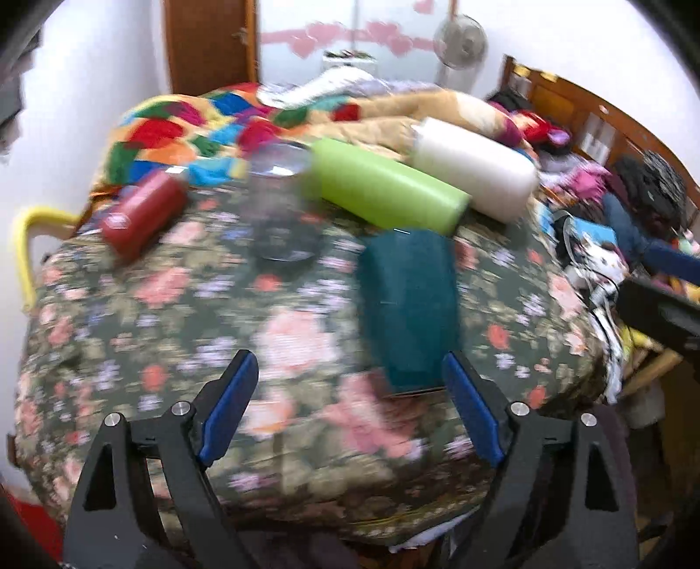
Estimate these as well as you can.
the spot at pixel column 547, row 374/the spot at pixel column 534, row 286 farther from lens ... the spot at pixel column 534, row 286
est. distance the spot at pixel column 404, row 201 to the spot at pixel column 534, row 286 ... 157 mm
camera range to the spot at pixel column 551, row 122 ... 793 mm
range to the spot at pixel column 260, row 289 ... 208 mm
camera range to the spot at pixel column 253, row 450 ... 137 mm
